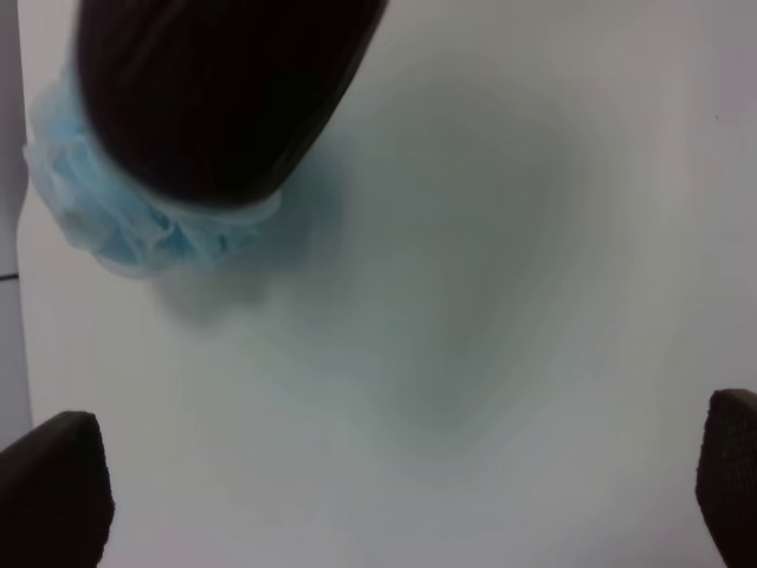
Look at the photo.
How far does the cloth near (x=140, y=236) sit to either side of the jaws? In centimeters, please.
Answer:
About 11.7 centimeters to the left.
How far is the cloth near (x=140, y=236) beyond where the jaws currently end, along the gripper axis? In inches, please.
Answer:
It's 9.2 inches.
